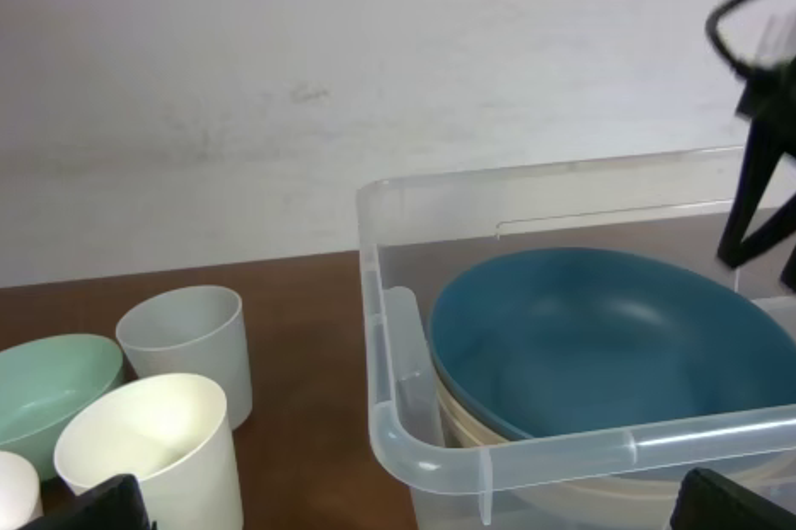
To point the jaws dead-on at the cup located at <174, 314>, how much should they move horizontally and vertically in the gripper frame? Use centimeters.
Left by 16.4 centimeters and down by 9.6 centimeters
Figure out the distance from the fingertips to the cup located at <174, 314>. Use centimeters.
32.1 centimeters
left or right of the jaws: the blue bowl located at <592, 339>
Right
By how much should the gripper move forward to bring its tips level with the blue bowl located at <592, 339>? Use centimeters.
25.6 centimeters
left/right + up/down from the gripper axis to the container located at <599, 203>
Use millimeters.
Right by 130 millimeters and down by 37 millimeters
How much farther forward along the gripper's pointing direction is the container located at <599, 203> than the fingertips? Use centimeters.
32.0 centimeters
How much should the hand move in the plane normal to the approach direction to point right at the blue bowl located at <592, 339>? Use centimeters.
Right by 11.8 centimeters and down by 11.3 centimeters
